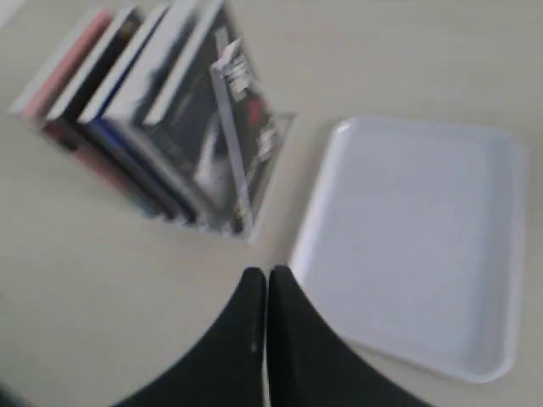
Question: does point (316, 115) sit further than 120 cm away from the lens
A: No B: Yes
Answer: A: No

Question: Estimate the camera's range to point (374, 254).
A: 23.8 cm B: 13.6 cm C: 41.7 cm
Answer: C: 41.7 cm

Question: If you measured straight from point (100, 91) to point (233, 83) with a ruler, what would you get?
A: 8.1 cm B: 22.4 cm C: 13.5 cm
Answer: C: 13.5 cm

Question: Tell me the distance from the viewpoint to point (170, 70).
A: 34.3 cm B: 17.6 cm
Answer: A: 34.3 cm

Question: Which of these is closer to the viewer: point (416, 303) or point (100, 91)?
A: point (100, 91) B: point (416, 303)
Answer: A: point (100, 91)

Question: distance from point (170, 70) to point (374, 254)?
A: 12.4 cm B: 37.1 cm C: 17.9 cm D: 25.8 cm
Answer: D: 25.8 cm

